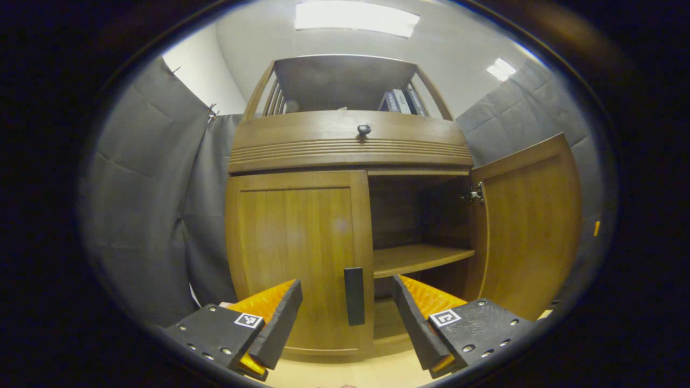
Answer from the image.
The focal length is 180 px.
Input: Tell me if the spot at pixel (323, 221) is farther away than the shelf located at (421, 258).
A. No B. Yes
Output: A. No
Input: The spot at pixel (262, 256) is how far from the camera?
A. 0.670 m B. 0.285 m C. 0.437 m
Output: B. 0.285 m
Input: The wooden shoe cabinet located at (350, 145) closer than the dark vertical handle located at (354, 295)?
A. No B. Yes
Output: A. No
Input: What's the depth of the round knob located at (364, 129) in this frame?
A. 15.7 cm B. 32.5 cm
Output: B. 32.5 cm
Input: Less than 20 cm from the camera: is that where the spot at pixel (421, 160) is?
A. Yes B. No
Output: B. No
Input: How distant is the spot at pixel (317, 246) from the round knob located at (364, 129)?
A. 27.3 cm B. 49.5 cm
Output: A. 27.3 cm
